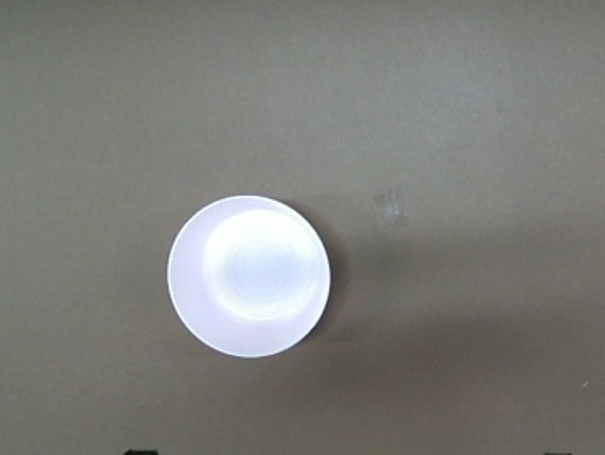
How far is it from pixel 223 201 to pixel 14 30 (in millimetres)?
207

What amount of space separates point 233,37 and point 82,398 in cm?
31.3

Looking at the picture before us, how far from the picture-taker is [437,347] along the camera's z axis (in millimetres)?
504

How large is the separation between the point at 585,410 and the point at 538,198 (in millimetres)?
173

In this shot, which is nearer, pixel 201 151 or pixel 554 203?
pixel 554 203

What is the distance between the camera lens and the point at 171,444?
1.782 feet

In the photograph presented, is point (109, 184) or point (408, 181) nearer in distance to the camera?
point (408, 181)

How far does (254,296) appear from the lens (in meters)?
0.519

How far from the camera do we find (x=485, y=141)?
1.572 feet

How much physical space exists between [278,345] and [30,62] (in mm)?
289

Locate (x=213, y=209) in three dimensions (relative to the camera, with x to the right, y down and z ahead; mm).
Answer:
(-67, -14, 511)

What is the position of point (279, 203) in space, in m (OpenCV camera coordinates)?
(-0.016, -0.019, 0.513)

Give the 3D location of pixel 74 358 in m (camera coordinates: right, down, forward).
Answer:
(-0.182, 0.106, 0.554)

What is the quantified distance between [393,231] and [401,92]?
0.107 metres

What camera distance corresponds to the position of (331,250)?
0.509 meters

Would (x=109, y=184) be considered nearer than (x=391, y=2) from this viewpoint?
No

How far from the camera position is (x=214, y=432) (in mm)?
538

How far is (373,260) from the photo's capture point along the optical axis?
0.506 meters

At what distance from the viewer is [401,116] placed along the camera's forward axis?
0.488m

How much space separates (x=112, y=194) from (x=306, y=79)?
0.587ft

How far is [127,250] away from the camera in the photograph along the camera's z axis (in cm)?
54.0
